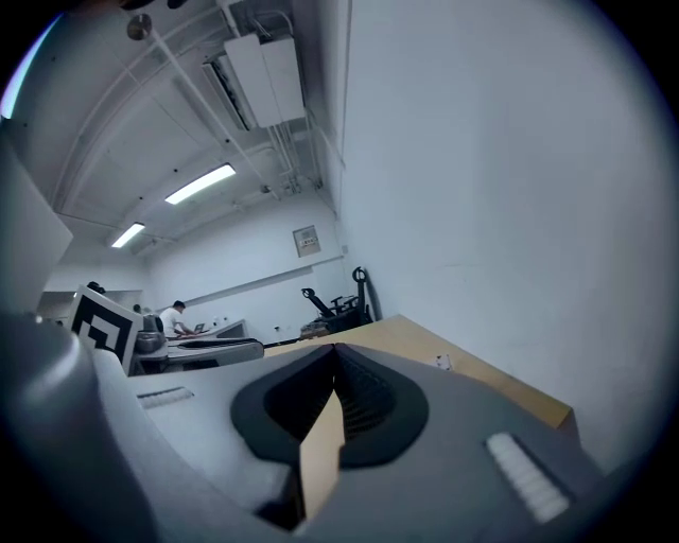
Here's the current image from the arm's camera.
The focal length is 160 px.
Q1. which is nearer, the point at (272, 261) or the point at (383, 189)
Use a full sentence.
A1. The nearer to the camera, of the point at (272, 261) and the point at (383, 189), is the point at (383, 189).

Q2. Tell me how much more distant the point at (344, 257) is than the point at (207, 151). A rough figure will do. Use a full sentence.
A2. The additional distance from the camera to the point at (344, 257), beyond the point at (207, 151), is 140 cm.

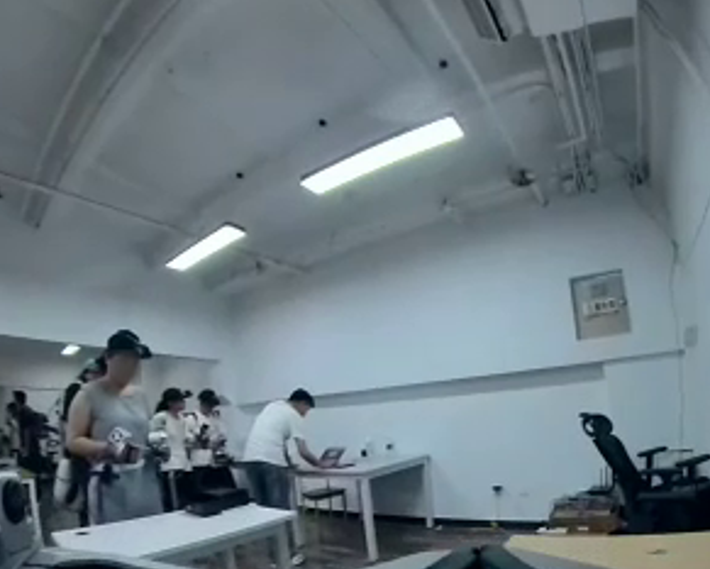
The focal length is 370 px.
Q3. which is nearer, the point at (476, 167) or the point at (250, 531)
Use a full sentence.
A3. The nearer to the camera, of the point at (476, 167) and the point at (250, 531), is the point at (250, 531).

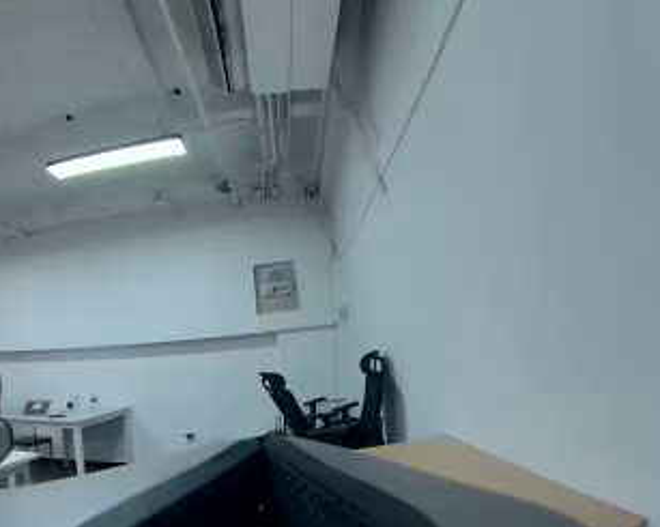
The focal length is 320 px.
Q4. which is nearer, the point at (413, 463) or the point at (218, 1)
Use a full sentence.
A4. The nearer to the camera, of the point at (413, 463) and the point at (218, 1), is the point at (413, 463).

